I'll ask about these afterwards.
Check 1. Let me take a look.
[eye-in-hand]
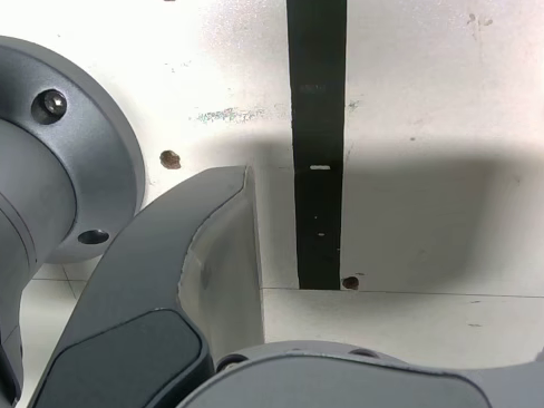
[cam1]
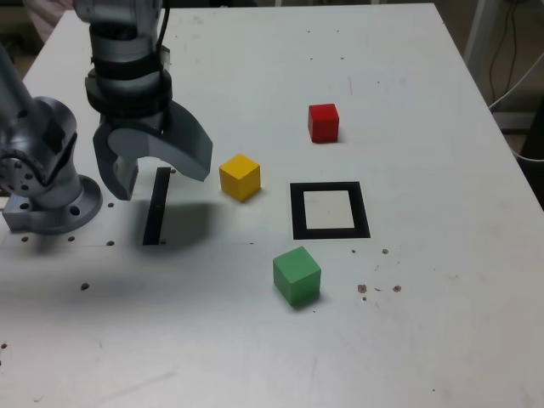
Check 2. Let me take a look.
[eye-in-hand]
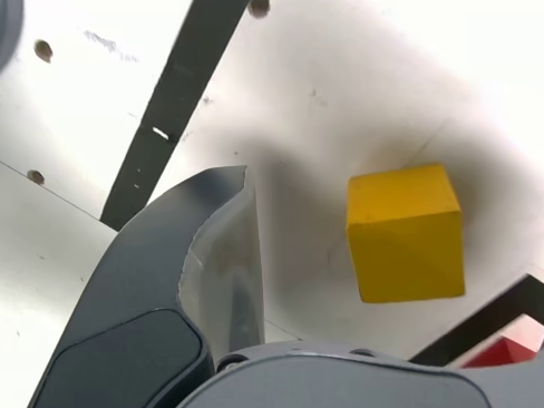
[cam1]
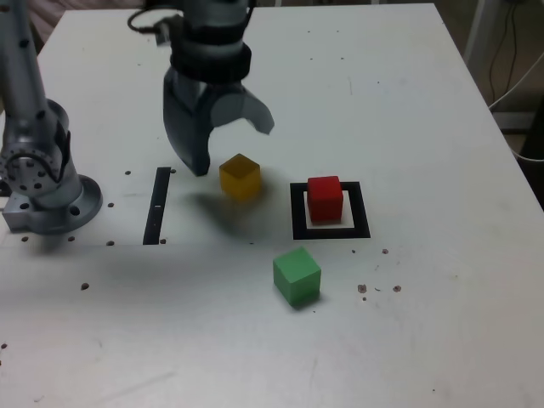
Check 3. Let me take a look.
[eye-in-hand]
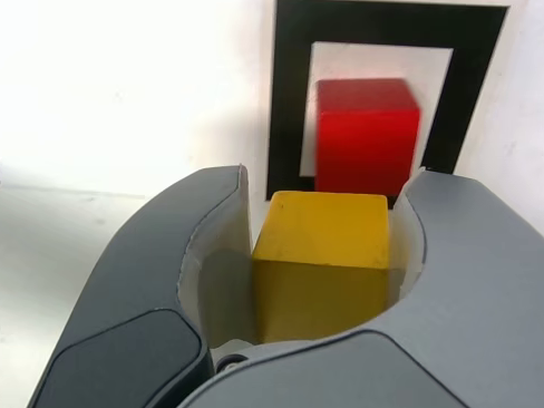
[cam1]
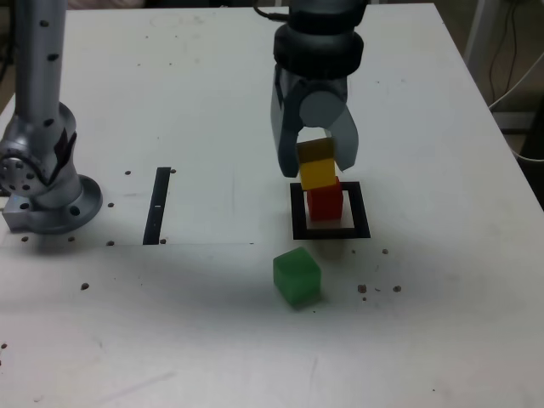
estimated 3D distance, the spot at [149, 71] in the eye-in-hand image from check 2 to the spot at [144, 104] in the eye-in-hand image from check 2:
1.6 cm.
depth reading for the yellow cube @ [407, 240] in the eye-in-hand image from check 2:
16.3 cm.
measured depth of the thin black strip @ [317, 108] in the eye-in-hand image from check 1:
16.6 cm.
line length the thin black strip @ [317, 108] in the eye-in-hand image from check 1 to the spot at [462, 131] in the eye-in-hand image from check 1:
5.5 cm.
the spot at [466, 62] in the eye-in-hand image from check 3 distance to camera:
20.1 cm.
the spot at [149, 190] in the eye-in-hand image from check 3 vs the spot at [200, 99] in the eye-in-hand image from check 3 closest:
The spot at [200, 99] in the eye-in-hand image from check 3.
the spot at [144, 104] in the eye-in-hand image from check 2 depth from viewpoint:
19.6 cm.
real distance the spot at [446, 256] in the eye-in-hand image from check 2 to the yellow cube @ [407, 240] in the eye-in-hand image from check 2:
1.5 cm.
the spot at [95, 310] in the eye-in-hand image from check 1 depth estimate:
7.5 cm.
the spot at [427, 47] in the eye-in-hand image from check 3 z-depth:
19.8 cm.
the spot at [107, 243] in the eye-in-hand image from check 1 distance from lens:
19.2 cm.
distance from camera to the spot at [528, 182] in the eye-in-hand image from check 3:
23.3 cm.
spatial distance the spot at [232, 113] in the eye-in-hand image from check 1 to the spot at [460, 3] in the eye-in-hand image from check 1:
8.6 cm.
